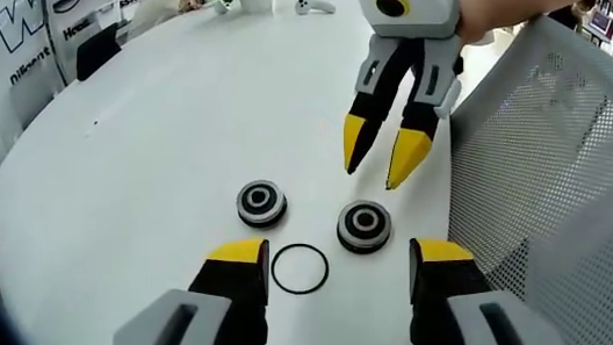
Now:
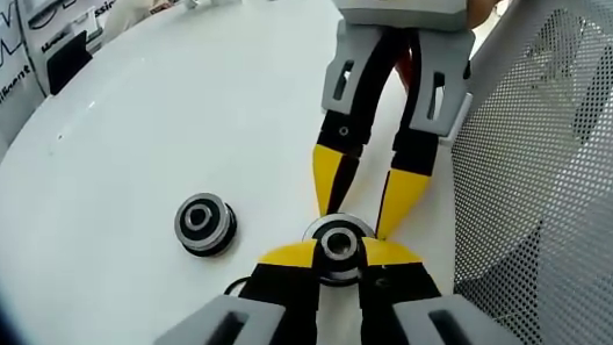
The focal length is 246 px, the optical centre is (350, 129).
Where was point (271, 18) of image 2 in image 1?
[303, 33]
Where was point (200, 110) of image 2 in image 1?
[247, 113]
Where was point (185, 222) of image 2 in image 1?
[246, 200]
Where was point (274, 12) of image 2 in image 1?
[304, 25]
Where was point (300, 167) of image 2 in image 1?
[336, 165]
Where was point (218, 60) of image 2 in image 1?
[258, 70]
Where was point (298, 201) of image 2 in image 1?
[335, 190]
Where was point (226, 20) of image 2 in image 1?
[260, 30]
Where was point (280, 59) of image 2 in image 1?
[315, 75]
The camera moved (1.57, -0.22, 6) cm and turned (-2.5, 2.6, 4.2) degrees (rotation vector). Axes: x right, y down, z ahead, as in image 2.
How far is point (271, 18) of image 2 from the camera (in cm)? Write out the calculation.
Match in image 1: (303, 33)
Lens distortion: too large to triangulate
Estimated depth ~ 47.3 cm
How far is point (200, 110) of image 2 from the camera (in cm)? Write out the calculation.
Match in image 1: (247, 113)
Lens distortion: too large to triangulate
Estimated depth ~ 23.9 cm
